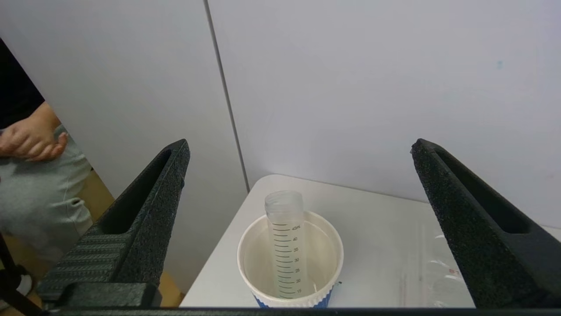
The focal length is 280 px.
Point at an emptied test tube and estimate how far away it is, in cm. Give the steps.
Pixel: (287, 271)
Opposite edges: (270, 246), (304, 242)
Apparent span = √((304 - 270)² + (246 - 242)²) = 34 px
Actual span ≈ 2.9 cm
Distance = focal length · actual span / apparent span = 280 · 2.9 / 34 = 23.9 cm
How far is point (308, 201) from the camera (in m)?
0.36
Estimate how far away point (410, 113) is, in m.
0.28
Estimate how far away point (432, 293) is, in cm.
26.1
